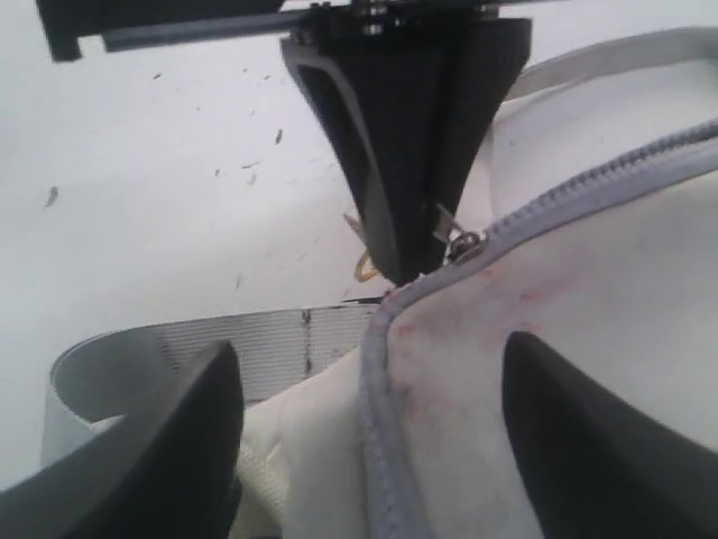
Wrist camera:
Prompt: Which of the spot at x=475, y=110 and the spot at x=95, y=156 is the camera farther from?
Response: the spot at x=95, y=156

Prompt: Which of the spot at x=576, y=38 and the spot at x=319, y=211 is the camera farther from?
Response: the spot at x=576, y=38

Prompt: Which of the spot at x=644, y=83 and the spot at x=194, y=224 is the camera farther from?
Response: the spot at x=644, y=83

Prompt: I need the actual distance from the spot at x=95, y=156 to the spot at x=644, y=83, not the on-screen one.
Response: 31.7 centimeters

